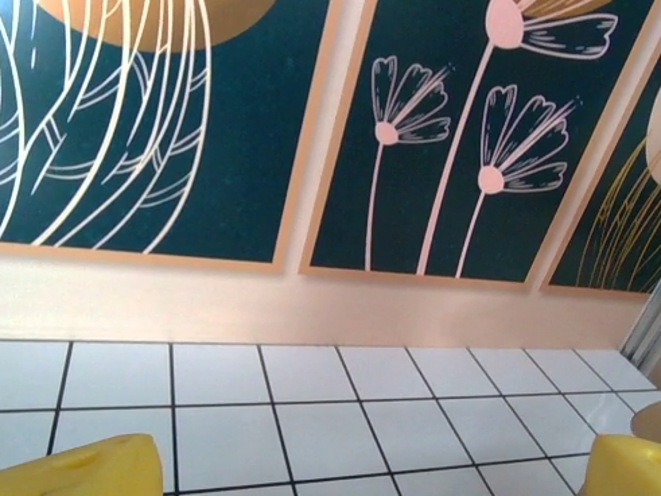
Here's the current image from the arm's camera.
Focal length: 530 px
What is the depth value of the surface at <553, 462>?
57.4 cm
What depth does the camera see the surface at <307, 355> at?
64.6 cm
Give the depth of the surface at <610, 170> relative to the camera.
65.9 cm
